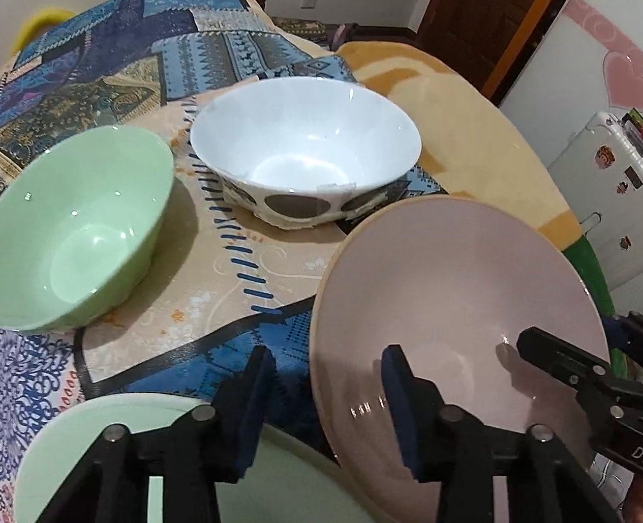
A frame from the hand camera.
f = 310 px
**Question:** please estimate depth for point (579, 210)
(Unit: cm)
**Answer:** Approximately 55.9 cm.

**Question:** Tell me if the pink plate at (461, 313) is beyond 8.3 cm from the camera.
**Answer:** yes

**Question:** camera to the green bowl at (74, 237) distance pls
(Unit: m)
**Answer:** 0.161 m.

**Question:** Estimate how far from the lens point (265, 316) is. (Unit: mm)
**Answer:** Looks like 143 mm.

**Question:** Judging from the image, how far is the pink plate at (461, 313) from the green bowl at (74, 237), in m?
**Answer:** That's roughly 0.245 m.

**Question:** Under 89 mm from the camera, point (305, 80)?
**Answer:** no

